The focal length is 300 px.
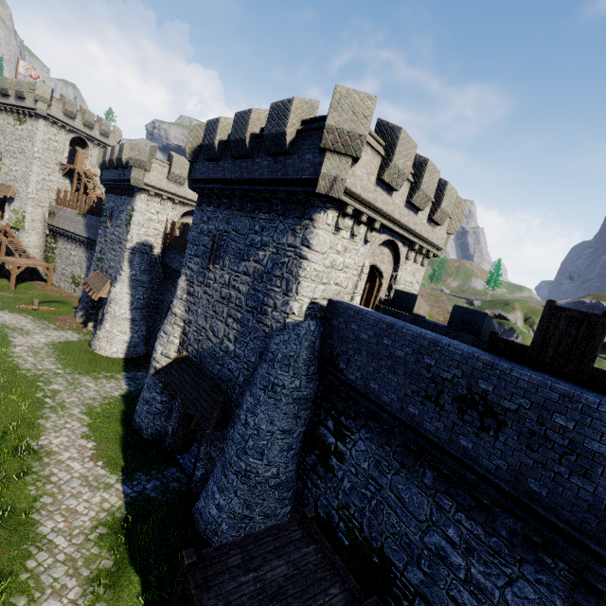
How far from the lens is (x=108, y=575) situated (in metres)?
9.83

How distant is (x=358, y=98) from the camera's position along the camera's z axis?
9289 mm

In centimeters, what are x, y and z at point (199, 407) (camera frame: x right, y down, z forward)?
(-457, 462, 1337)

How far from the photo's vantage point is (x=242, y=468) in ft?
36.4

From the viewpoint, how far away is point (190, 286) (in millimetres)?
16562

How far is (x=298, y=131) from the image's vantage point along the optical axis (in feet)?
35.8

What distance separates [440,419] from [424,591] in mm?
4730

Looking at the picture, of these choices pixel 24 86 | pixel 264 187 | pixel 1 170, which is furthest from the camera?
pixel 1 170

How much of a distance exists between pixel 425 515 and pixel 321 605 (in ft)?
11.4

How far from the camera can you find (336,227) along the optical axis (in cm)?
1111

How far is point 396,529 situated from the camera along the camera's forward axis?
9.05 metres

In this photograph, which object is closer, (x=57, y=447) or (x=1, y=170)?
(x=57, y=447)

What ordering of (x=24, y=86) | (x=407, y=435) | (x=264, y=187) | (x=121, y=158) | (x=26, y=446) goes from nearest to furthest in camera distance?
(x=407, y=435) < (x=264, y=187) < (x=26, y=446) < (x=121, y=158) < (x=24, y=86)

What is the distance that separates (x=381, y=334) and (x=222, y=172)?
1060cm

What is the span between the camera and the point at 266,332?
1200 centimetres

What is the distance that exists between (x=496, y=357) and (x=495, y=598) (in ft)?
17.9

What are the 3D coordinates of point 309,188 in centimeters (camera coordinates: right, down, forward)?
(21, -395, 1050)

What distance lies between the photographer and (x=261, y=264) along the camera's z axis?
41.2ft

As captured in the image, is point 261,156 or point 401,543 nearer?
point 401,543

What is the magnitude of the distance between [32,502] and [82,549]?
3.14 m

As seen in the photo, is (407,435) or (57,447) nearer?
(407,435)

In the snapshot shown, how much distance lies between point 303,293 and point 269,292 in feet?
5.59

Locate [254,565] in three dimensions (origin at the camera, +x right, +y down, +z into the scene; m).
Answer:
(-1.30, 6.98, 8.05)
